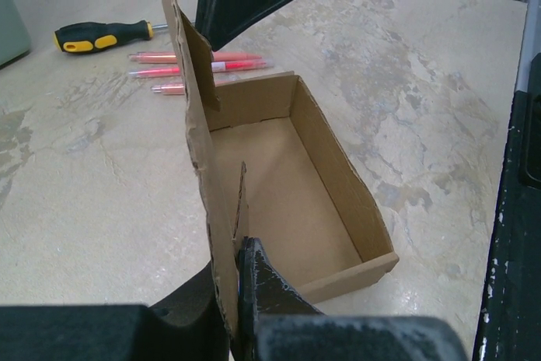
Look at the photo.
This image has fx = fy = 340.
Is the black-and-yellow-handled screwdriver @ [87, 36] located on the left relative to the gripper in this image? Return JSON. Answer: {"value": true}
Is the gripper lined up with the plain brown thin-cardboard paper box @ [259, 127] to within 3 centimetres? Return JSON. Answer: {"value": false}
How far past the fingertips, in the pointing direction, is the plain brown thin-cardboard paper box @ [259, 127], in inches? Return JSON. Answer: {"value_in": 6.9}
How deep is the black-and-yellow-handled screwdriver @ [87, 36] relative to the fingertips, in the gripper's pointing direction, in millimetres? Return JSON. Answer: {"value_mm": 279}
